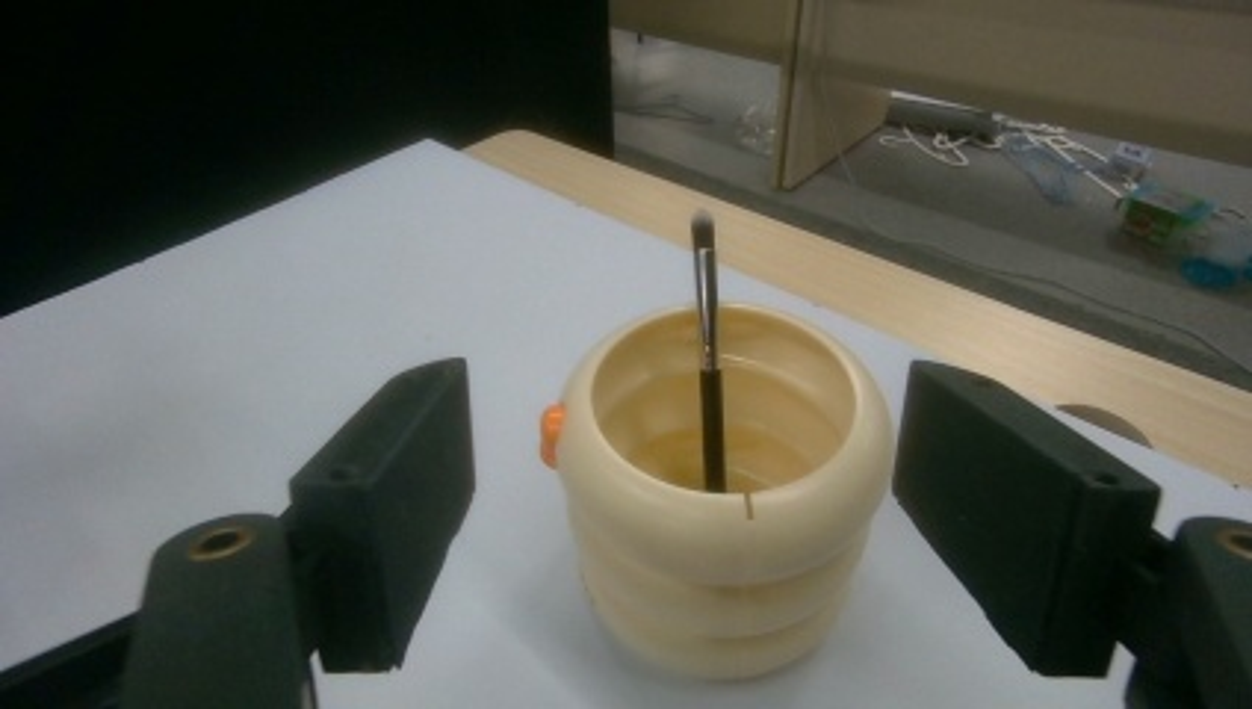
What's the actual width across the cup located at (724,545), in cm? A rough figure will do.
11 cm.
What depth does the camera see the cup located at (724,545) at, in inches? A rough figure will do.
7 in.
